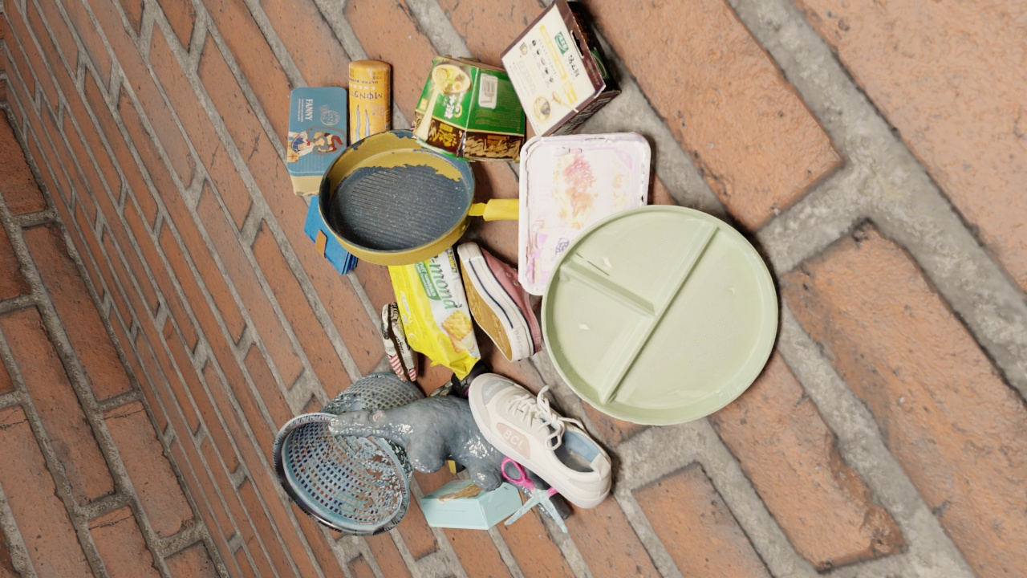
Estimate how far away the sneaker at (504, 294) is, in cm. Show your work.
Edges: (467, 242), (526, 358)
Real span across the line of sight ≈ 16.6 cm
Span in pixels = √((526 - 467)² + (358 - 242)²) = 130 px
Focal length ≈ 740 px
Depth = focal length · real span / span in pixels = 740 · 16.6 / 130 = 94.5 cm
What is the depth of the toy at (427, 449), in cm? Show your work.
Edges: (329, 425), (501, 474)
Real span across the line of sight ≈ 25.4 cm
Span in pixels = √((501 - 329)² + (474 - 425)²) = 179 px
Depth = focal length · real span / span in pixels = 740 · 25.4 / 179 = 105.0 cm
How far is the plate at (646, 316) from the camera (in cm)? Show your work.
Edges: (540, 316), (780, 316)
Real span across the line of sight ≈ 23.9 cm
Span in pixels = 780 - 540 = 240 px
Depth = focal length · real span / span in pixels = 740 · 23.9 / 240 = 73.7 cm
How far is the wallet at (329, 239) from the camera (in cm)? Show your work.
Edges: (310, 199), (355, 268)
Real span across the line of sight ≈ 14.2 cm
Span in pixels = √((355 - 310)² + (268 - 199)²) = 82 px
Depth = focal length · real span / span in pixels = 740 · 14.2 / 82 = 128.1 cm
